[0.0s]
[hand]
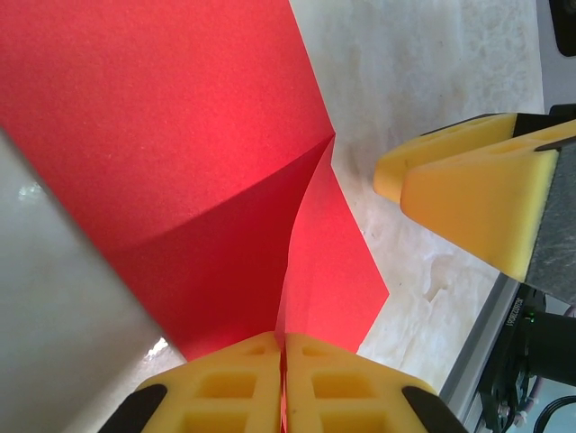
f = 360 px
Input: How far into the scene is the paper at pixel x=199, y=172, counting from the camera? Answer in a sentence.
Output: The paper at pixel x=199, y=172 sits 11.0 centimetres from the camera.
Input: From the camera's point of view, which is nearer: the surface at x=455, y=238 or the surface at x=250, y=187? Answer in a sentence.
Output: Of the surface at x=455, y=238 and the surface at x=250, y=187, the camera is closer to the surface at x=455, y=238.
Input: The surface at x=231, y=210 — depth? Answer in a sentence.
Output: Looking through the camera, the surface at x=231, y=210 is about 11.8 centimetres away.
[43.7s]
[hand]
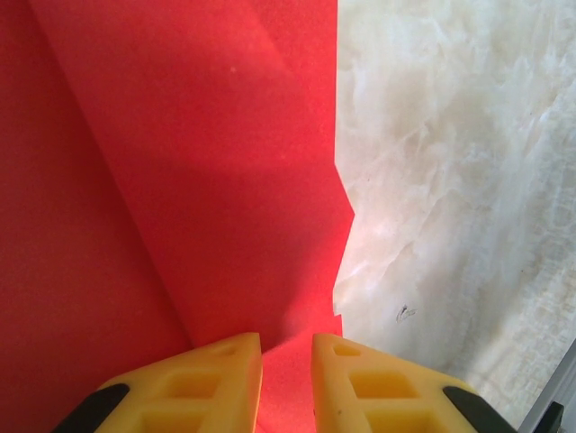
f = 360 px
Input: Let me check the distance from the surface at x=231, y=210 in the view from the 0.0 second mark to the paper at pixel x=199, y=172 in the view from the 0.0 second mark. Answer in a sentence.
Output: From the surface at x=231, y=210 in the view from the 0.0 second mark to the paper at pixel x=199, y=172 in the view from the 0.0 second mark it is 1.7 centimetres.
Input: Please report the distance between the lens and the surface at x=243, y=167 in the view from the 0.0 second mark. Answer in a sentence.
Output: The distance from the camera to the surface at x=243, y=167 in the view from the 0.0 second mark comes out to 12.1 centimetres.
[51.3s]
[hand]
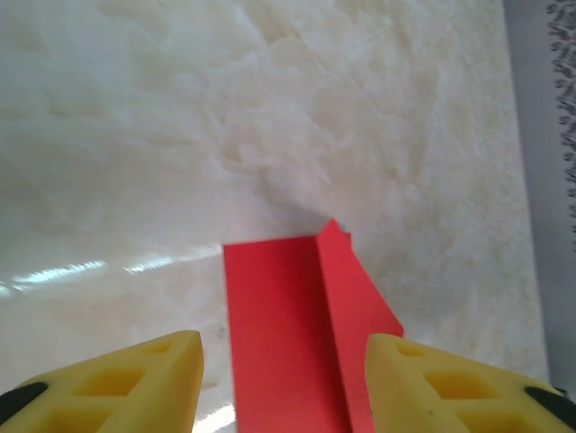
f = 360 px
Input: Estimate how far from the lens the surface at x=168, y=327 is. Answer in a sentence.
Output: The range from the camera to the surface at x=168, y=327 is 15.4 centimetres.
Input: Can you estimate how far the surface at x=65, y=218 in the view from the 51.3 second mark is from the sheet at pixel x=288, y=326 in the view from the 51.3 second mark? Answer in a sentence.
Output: The direct distance between the sheet at pixel x=288, y=326 in the view from the 51.3 second mark and the surface at x=65, y=218 in the view from the 51.3 second mark works out to 12.4 centimetres.
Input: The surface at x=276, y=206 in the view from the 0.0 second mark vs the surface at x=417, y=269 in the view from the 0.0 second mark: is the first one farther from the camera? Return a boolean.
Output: False
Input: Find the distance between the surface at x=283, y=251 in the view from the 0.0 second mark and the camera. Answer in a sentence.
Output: In camera coordinates, the surface at x=283, y=251 in the view from the 0.0 second mark has a depth of 13.5 centimetres.
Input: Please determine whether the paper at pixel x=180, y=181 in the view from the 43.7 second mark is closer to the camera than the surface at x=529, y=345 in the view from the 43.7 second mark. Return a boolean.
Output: True
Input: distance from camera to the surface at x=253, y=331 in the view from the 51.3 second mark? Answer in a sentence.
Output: The surface at x=253, y=331 in the view from the 51.3 second mark lies at roughly 18.4 centimetres from the camera.
